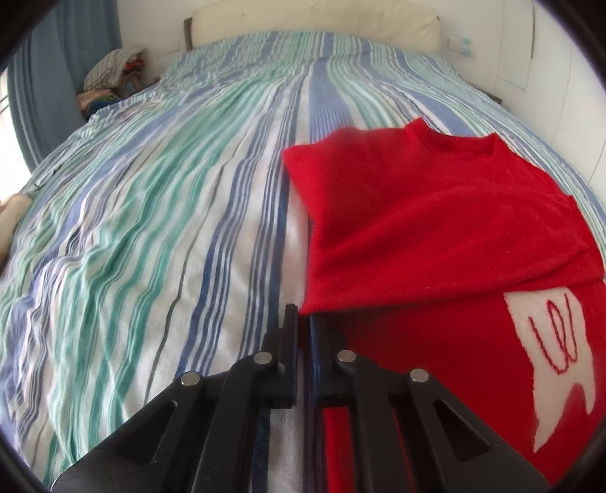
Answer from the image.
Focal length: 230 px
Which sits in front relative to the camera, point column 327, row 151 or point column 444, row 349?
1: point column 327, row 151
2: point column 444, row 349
2
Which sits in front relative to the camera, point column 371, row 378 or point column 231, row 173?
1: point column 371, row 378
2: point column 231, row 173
1
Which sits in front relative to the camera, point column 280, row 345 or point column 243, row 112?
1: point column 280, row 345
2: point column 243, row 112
1
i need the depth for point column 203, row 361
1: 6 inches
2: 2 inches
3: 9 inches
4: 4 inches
4
